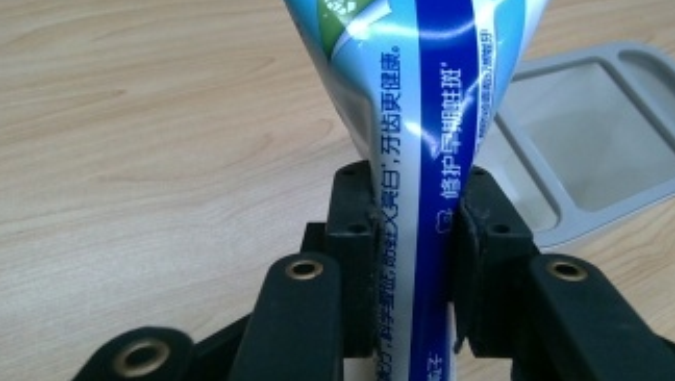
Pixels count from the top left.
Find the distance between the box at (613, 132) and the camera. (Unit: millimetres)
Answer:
193
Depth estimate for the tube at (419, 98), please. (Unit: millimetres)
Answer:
75
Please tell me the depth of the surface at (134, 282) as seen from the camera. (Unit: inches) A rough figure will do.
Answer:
9
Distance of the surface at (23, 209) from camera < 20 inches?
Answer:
yes
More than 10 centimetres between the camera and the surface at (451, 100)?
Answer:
no
